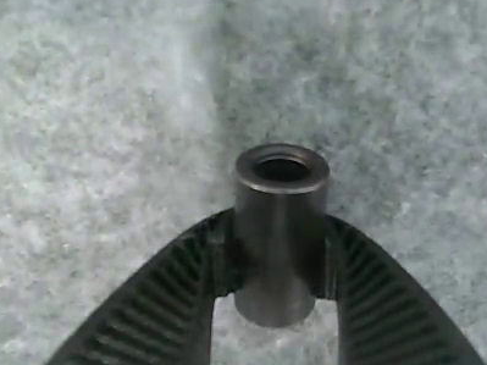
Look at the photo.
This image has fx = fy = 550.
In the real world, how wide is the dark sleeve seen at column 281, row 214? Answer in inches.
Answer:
0.7 inches.
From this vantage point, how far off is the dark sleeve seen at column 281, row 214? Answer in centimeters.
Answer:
10.6 centimeters.
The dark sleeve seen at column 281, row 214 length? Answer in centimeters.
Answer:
4.0 centimeters.
